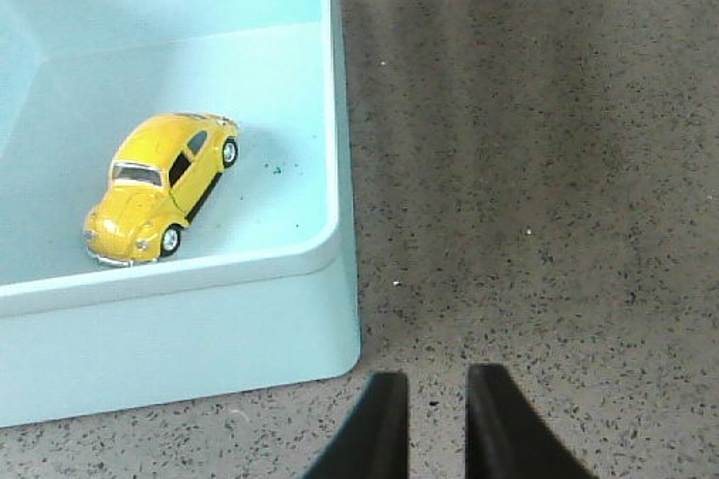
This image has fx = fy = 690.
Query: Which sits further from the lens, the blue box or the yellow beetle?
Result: blue box
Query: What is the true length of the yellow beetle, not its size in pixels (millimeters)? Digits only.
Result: 97
